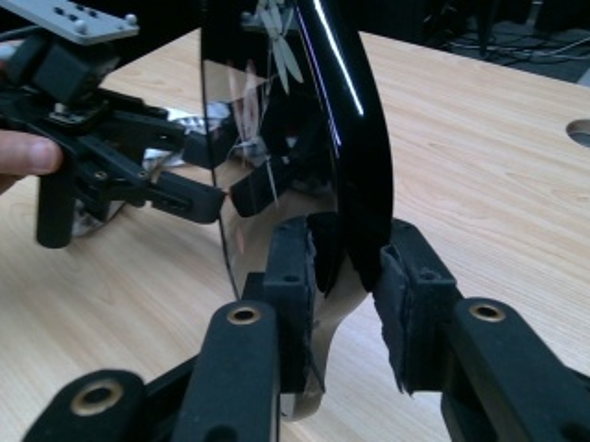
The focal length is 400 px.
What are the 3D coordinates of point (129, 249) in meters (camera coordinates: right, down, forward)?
(-0.135, 0.023, 0.332)

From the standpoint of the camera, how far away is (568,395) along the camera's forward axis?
0.050 meters

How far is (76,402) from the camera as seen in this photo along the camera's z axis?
55 millimetres

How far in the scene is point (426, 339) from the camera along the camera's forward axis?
0.076m

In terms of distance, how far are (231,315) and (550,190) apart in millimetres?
347

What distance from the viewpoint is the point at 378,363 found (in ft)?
0.811

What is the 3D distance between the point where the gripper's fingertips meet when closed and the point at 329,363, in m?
0.161

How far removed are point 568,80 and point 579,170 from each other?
1.576 m

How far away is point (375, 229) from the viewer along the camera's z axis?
8.7cm

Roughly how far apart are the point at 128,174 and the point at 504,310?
8.06 inches

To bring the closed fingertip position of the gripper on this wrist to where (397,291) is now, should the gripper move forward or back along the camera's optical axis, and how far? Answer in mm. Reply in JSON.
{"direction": "back", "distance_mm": 32}

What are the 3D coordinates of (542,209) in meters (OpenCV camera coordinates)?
(0.201, -0.010, 0.317)

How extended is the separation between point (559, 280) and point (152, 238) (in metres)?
0.312

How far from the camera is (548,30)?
71.49 inches

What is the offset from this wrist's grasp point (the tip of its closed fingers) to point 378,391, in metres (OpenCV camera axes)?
(0.037, 0.095, 0.124)

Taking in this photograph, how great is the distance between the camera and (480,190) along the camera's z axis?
0.337 m

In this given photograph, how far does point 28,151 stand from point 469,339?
229 mm

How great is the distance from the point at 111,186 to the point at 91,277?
122 millimetres

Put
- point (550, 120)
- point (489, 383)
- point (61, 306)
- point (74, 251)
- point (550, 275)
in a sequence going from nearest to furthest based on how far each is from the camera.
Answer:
1. point (489, 383)
2. point (550, 275)
3. point (61, 306)
4. point (74, 251)
5. point (550, 120)

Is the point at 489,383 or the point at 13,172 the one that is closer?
the point at 489,383

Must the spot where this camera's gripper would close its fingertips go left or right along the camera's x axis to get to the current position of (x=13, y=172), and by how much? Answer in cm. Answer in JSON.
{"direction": "left", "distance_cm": 16.1}

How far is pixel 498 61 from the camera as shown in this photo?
5.580ft

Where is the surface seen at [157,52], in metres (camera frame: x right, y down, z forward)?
(-0.196, -0.242, 0.579)

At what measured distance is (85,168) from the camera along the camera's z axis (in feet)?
0.730

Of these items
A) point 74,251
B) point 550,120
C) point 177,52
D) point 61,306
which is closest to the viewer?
point 61,306

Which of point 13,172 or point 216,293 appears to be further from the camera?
point 216,293
